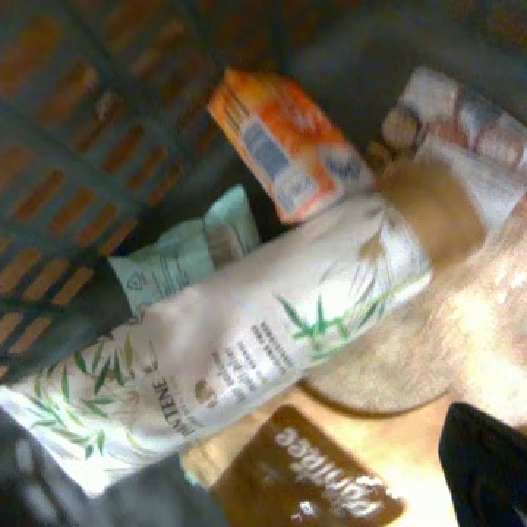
How far forward along the gripper's pointing direction does the pale blue-green packet sit relative to the gripper's fingertips? [meters]
0.149
In gripper-forward terms, how far away is the barcode label at x=268, y=154 from the tips? [meters]
0.141
Does the barcode label at x=268, y=154 appear on the left or right relative to the tool tip?
right
Tool frame: the barcode label at x=268, y=154's up/down offset from the tool axis? [meters] Positive means up.
0.023
